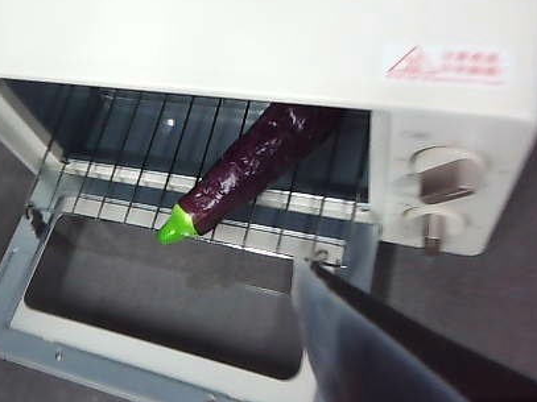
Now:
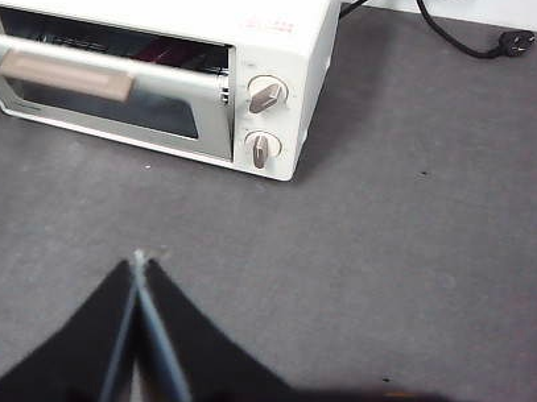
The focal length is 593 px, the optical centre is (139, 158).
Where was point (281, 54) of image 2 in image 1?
[482, 121]
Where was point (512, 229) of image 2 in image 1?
out of view
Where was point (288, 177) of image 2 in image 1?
[477, 251]
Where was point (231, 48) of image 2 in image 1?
[382, 114]
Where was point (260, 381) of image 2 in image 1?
on the gripper
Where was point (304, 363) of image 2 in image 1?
out of view
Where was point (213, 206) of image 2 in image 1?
hidden
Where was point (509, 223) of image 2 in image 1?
out of view
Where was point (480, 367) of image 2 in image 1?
out of view
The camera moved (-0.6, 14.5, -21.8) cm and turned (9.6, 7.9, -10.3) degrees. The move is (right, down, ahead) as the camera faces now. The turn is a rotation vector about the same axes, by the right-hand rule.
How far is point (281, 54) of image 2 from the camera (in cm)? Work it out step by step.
In image 1: (482, 121)
Lens distortion: small
Corrected for the turn = (482, 121) rotated by (-9.6, -7.9, 10.3) degrees = (376, 271)
Parallax in y = 271 − 54 = 217 px
Pixels from centre = 271 − 158 = 113 px
Depth = (focal length × move down − pixels from centre × move ahead) ÷ parallax = (593 × 14.5 − 113 × (-21.8)) ÷ 217 = (8598.5 − (-2463.4)) ÷ 217 = 11061.9 ÷ 217 = 51.0 cm
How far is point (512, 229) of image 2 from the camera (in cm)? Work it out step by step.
In image 1: out of view, so can't triangulate
Depth by eye ≈ 60.2 cm
